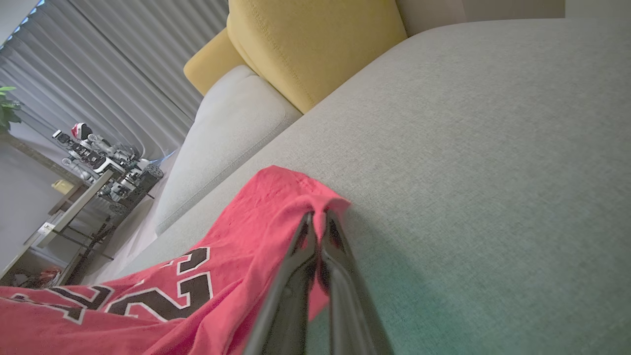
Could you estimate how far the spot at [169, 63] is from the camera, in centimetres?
about 282.4 cm
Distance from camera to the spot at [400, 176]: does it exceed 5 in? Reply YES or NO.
YES
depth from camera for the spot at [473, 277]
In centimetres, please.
about 14.3 cm
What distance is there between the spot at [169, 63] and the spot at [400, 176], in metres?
about 3.421 m
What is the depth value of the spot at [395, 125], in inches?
about 10.6 in
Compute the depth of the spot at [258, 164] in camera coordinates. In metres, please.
about 0.413 m
